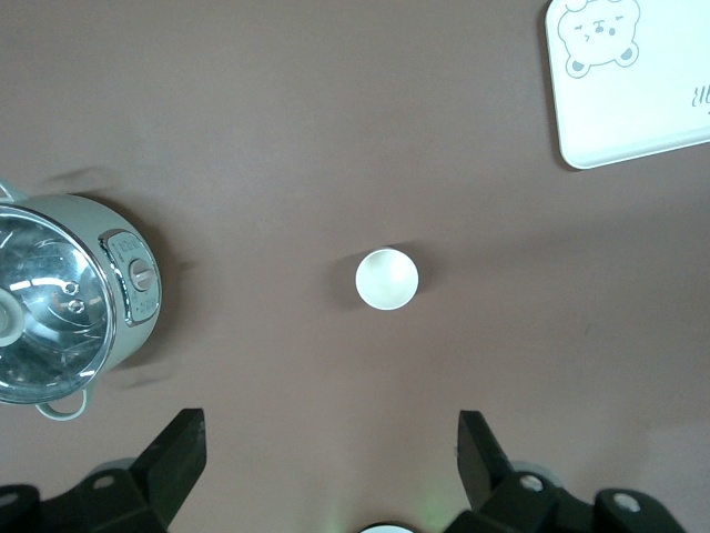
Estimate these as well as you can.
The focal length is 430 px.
For this image, determine the depth of the spot at x=341, y=381.
1. 0.652 meters
2. 0.410 meters
1
Camera-to-spot at x=437, y=38 range?
1. 0.549 meters
2. 0.283 meters
3. 1.064 meters
1
How far back from the lens is the spot at x=402, y=254?
1. 0.592 meters
2. 0.346 meters
1
From where this photo was taken, how far away is the spot at x=657, y=169?
1. 2.851 meters
2. 0.985 meters
3. 1.676 meters
4. 0.579 meters
4
